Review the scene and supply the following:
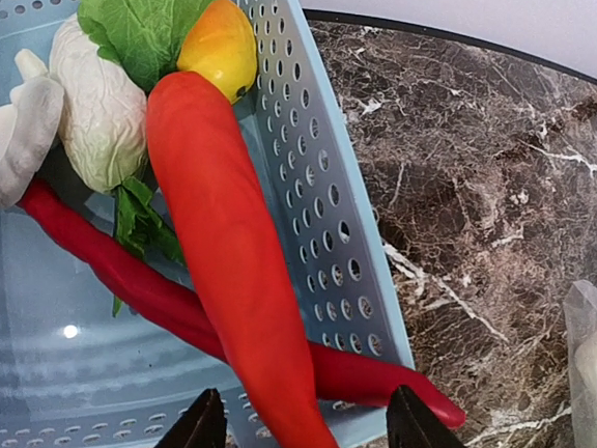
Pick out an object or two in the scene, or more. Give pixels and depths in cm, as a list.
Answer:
- green leaf [142,14]: 14.3 cm

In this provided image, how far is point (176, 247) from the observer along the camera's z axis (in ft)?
0.53

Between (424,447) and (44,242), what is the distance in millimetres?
196

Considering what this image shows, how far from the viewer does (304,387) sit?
9.4cm

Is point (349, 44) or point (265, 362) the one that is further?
point (349, 44)

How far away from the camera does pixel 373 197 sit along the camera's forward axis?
0.741ft

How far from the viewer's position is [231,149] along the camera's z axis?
127mm

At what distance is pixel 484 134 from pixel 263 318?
10.49 inches

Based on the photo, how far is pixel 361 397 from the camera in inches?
4.13

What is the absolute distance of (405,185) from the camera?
23.5 cm

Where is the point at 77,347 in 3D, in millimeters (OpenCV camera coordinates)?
(-114, 65, 152)

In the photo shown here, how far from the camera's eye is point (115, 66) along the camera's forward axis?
0.488ft

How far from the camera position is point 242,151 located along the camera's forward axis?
131 millimetres

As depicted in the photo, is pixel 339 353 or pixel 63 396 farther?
pixel 63 396

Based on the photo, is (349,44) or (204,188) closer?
(204,188)

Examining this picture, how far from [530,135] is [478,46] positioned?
11.1cm

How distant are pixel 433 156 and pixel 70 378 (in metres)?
0.28

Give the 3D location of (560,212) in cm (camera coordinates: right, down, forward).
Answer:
(25.5, -1.0, 28.2)
